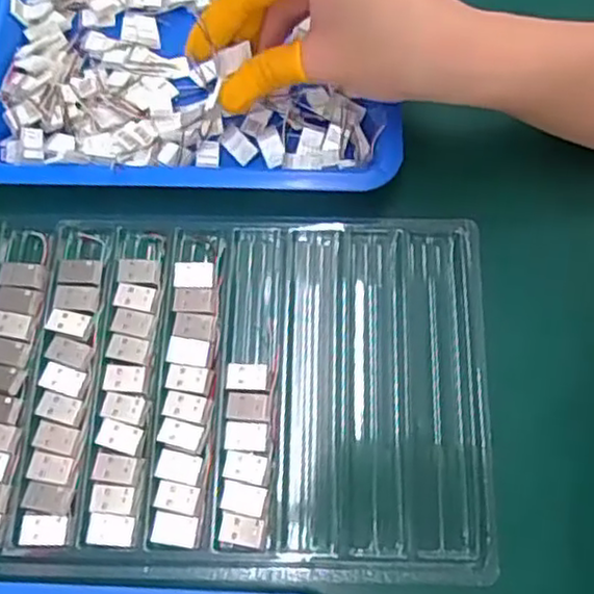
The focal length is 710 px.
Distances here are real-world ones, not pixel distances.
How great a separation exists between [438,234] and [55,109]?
0.20 m

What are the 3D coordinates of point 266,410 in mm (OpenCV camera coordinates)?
(-13, 51, 321)

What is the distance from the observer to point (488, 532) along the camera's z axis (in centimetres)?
30.7

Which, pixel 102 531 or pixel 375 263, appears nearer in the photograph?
pixel 102 531

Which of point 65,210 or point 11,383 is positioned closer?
point 11,383

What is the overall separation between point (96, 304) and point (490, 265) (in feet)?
0.62

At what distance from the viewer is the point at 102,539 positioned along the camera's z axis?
30.5cm

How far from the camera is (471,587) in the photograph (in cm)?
30.2

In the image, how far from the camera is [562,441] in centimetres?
31.9

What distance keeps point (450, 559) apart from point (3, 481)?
0.637 feet

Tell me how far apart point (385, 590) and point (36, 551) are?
0.15 meters

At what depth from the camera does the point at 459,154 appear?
1.199 feet

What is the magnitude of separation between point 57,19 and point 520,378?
30.4 cm

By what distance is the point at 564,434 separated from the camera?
32.0cm

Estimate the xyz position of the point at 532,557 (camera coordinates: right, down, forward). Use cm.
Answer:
(10.1, 11.1, 30.5)

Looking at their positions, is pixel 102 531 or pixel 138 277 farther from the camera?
pixel 138 277

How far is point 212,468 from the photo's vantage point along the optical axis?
31.4cm

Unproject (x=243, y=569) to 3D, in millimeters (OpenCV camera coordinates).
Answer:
(-22, 115, 307)

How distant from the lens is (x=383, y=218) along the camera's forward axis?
351mm

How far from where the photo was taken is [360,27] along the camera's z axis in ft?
0.96

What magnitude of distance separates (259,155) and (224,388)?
0.395 feet
